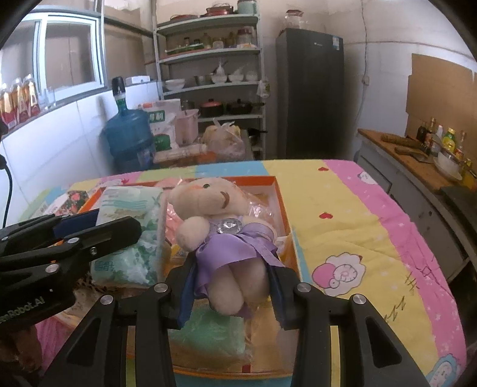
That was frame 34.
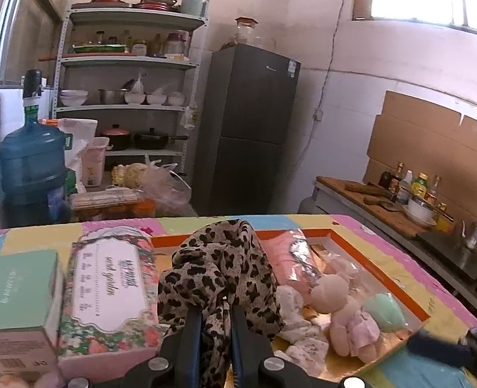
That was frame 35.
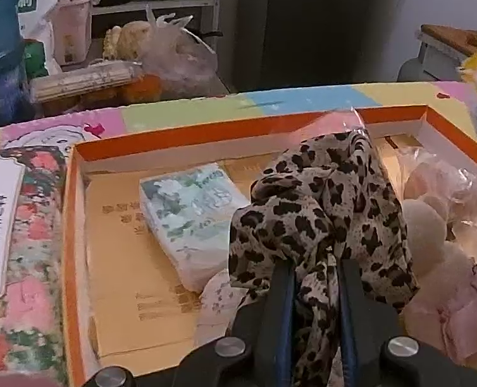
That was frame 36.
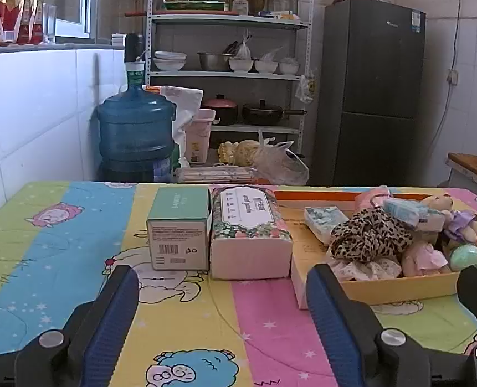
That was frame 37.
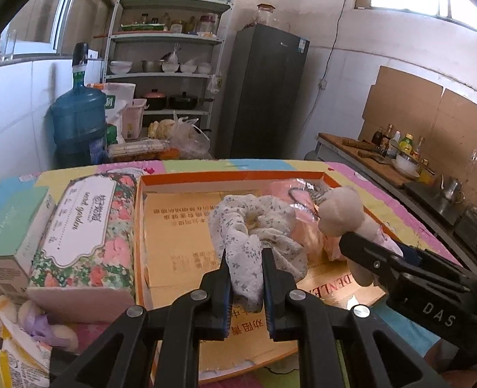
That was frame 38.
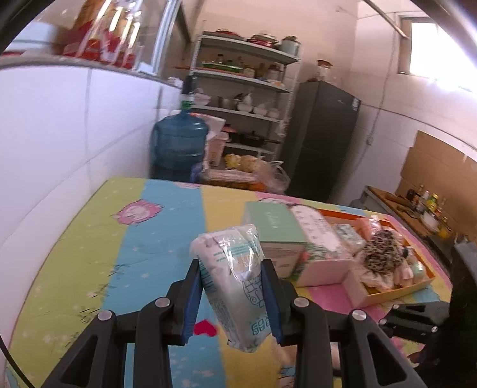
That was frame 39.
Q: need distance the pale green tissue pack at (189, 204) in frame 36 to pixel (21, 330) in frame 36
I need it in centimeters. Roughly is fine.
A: 12 cm
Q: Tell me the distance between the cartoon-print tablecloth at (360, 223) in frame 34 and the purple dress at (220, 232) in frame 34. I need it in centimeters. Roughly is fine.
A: 20 cm
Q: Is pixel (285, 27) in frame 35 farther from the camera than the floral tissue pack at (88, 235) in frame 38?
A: Yes
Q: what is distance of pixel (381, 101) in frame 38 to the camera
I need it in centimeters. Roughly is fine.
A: 114 cm
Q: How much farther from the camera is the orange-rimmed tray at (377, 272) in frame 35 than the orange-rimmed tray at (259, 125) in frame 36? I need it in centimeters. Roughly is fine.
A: 5 cm
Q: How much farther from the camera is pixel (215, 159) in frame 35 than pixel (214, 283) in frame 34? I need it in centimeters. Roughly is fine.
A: 180 cm
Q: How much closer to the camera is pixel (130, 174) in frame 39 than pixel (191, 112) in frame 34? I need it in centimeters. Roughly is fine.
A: 68 cm
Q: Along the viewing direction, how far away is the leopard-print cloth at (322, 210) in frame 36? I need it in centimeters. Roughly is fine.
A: 12 cm
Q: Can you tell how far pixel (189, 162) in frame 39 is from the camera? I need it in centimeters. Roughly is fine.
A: 91 cm
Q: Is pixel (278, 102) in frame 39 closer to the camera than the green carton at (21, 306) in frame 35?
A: No
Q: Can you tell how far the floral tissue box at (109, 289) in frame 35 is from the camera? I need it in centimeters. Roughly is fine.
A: 16 cm
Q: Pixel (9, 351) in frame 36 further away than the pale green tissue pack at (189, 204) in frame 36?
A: No
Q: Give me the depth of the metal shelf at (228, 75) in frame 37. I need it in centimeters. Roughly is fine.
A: 197 cm
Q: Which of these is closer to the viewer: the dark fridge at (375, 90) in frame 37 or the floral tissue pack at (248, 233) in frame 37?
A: The floral tissue pack
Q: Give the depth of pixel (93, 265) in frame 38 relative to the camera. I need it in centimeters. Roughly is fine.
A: 10 cm
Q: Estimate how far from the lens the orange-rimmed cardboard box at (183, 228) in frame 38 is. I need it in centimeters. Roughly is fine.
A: 22 cm
